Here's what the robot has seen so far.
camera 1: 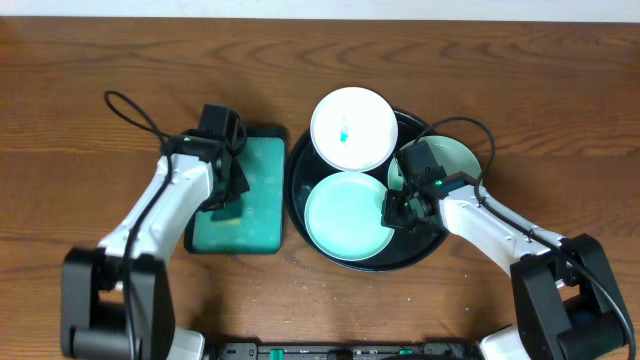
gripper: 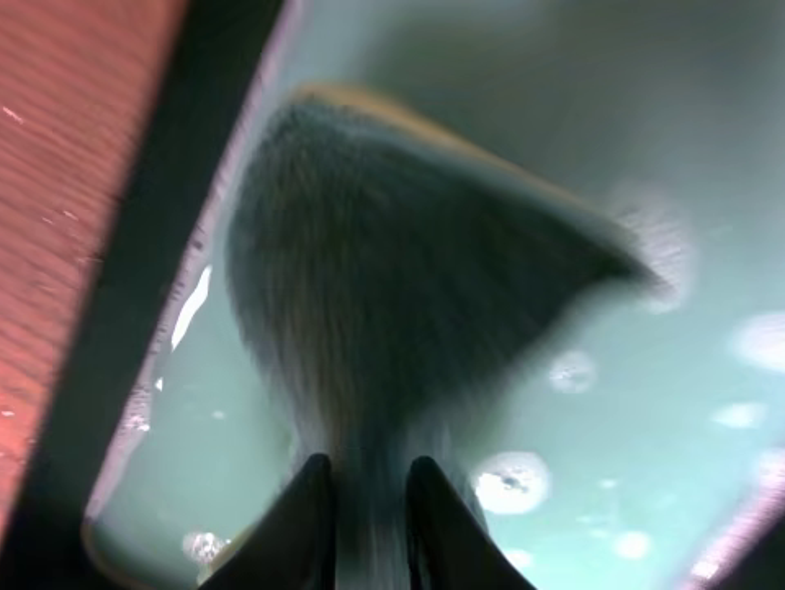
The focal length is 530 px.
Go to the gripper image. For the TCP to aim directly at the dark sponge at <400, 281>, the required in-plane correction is 7 millimeters right and 22 millimeters up.
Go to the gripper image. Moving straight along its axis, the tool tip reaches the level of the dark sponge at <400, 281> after 39 millimeters.
